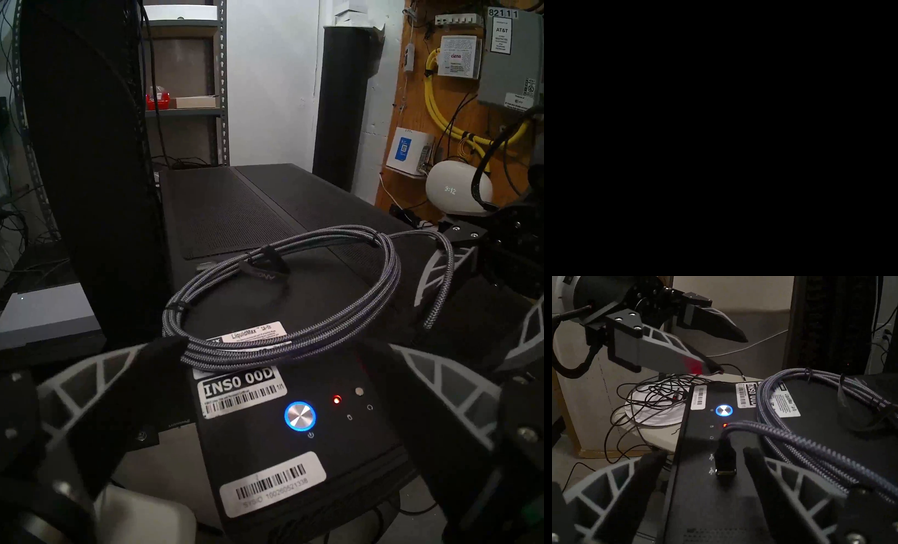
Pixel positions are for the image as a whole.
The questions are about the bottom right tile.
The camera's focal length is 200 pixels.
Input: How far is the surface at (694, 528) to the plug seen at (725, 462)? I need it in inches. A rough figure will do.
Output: Around 2 inches, point to point.
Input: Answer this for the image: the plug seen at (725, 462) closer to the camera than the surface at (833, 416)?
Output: yes
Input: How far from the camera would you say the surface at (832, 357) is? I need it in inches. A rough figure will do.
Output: About 38 inches from the camera.
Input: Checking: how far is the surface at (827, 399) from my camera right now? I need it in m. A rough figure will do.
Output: It's about 0.22 metres away.
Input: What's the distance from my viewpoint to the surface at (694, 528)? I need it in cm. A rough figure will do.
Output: It's 12 centimetres away.
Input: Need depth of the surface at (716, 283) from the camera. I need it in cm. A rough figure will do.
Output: The camera is 66 centimetres from the surface at (716, 283).
